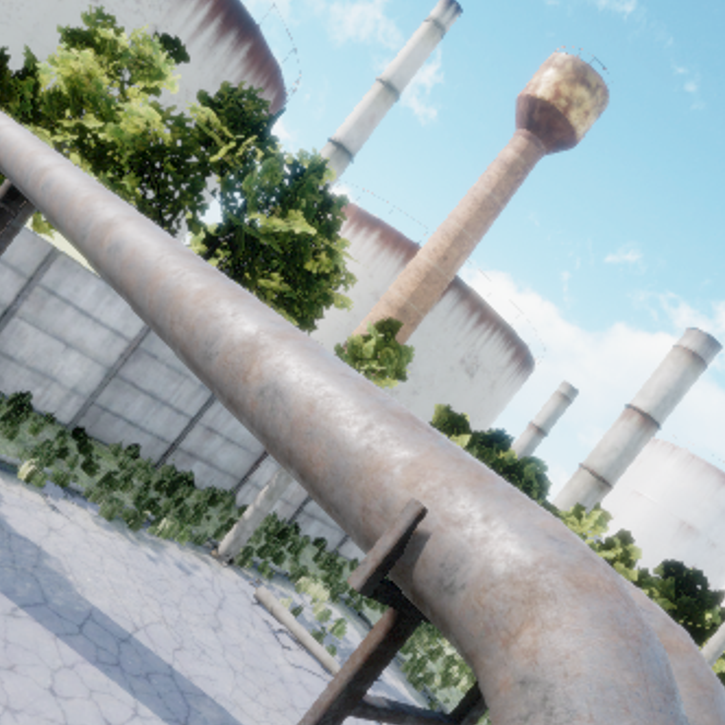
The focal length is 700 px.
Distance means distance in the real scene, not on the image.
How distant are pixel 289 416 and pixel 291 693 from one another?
11664 millimetres

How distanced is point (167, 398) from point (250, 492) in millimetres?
4826

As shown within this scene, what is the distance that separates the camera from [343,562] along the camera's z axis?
83.3ft

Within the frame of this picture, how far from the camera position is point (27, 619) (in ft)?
31.3

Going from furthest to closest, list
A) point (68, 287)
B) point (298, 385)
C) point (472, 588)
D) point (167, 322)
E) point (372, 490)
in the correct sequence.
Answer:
point (68, 287)
point (167, 322)
point (298, 385)
point (372, 490)
point (472, 588)

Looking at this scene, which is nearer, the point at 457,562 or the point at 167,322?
the point at 457,562

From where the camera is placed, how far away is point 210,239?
22.5 meters

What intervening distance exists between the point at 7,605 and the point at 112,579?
285 cm

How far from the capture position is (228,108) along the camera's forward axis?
65.8ft

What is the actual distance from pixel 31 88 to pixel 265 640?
13.9 metres

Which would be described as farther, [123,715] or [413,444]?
[123,715]

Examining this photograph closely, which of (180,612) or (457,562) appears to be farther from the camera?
(180,612)

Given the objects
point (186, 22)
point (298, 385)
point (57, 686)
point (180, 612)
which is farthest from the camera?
point (186, 22)

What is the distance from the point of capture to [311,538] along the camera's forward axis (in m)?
25.0

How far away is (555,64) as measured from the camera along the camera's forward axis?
68.2 meters

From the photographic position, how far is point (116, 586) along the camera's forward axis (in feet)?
39.9

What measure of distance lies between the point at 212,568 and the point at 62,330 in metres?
6.86

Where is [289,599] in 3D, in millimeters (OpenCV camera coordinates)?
(-1775, 5790, 16499)

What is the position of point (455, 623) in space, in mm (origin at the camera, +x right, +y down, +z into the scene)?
(307, 870, 2245)

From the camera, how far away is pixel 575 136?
68.8m

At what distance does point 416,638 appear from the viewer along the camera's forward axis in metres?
21.8

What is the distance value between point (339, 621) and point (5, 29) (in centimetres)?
6962

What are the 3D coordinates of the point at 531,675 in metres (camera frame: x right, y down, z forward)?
(0.49, 0.91, 1.95)
